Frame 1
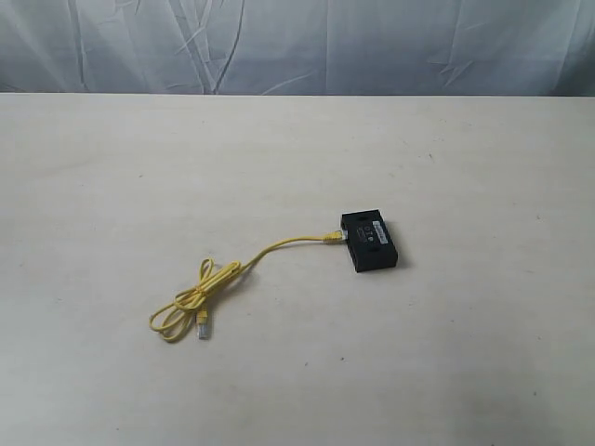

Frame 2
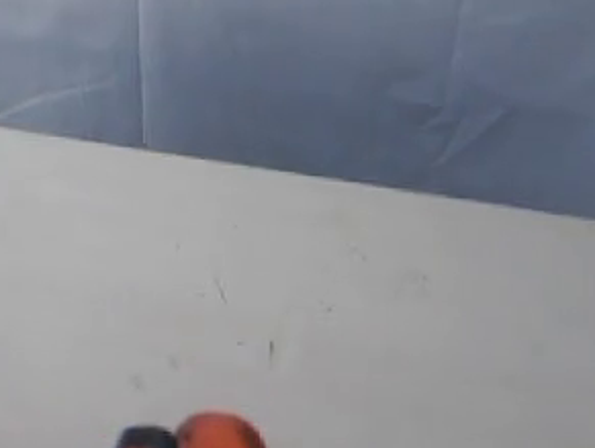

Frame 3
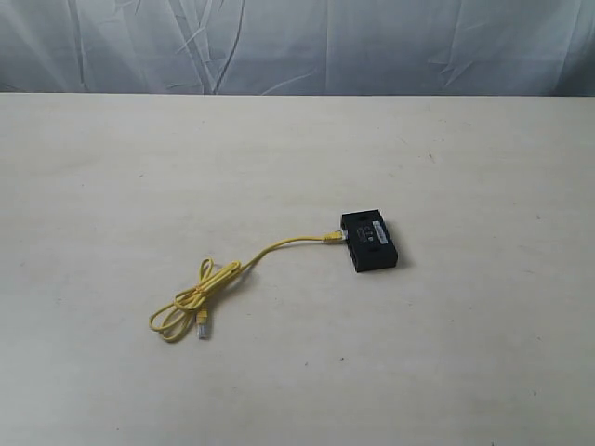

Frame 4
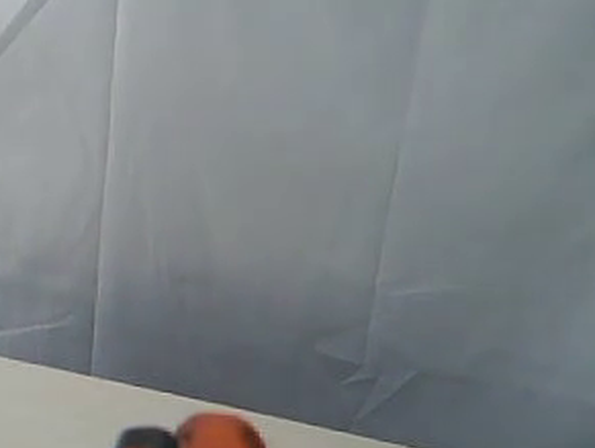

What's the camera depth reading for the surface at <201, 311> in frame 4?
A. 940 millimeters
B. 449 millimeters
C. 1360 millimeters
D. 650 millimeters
A
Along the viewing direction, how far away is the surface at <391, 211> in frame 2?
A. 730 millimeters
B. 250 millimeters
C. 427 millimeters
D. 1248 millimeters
A
